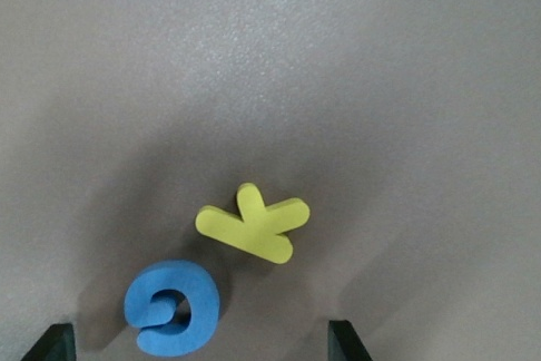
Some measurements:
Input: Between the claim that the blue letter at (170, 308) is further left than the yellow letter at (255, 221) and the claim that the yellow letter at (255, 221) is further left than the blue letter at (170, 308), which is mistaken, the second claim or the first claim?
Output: the second claim
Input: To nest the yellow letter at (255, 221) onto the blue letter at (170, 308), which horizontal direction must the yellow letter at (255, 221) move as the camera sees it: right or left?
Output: left
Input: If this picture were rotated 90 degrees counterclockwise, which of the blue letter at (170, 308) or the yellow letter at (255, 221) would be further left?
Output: the yellow letter
